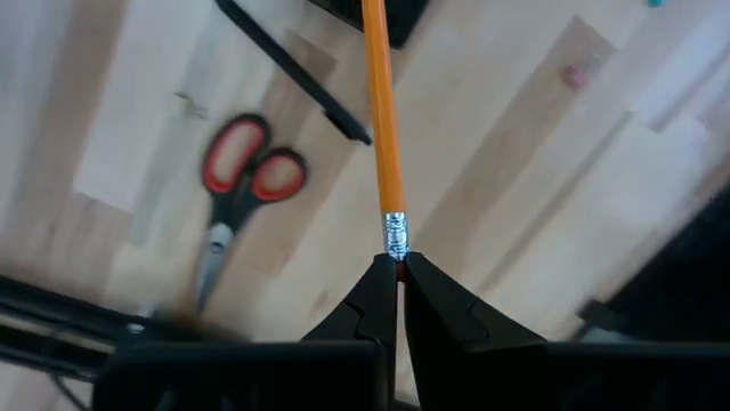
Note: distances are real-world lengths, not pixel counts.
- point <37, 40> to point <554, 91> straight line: 36.1 centimeters
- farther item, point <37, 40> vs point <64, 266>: point <64, 266>
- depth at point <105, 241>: 30.1 centimeters
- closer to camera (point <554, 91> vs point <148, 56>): point <148, 56>
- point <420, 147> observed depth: 29.6 centimeters
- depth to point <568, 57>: 27.6 centimeters
